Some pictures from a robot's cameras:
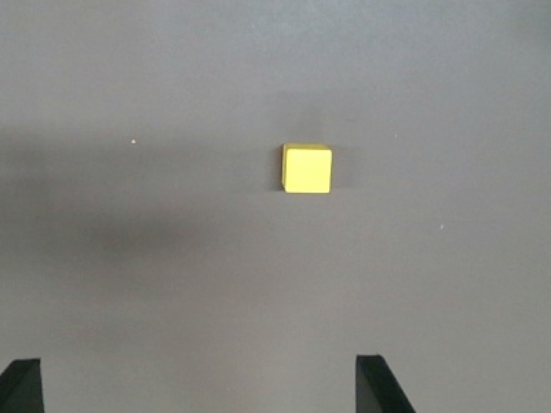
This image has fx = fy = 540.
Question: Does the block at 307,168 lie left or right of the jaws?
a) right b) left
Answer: a

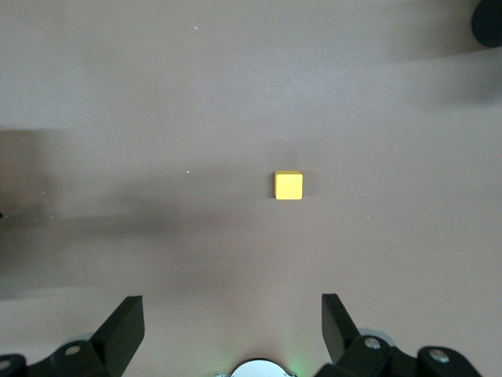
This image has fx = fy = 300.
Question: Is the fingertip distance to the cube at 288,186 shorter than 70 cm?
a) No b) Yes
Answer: b

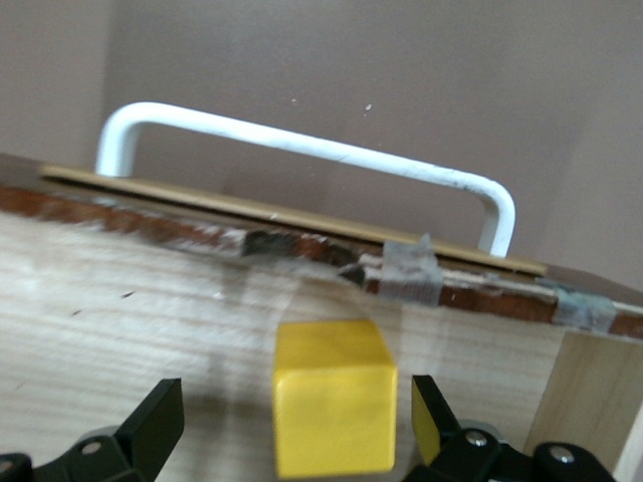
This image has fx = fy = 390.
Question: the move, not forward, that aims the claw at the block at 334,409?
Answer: right 1.4 cm, down 0.1 cm

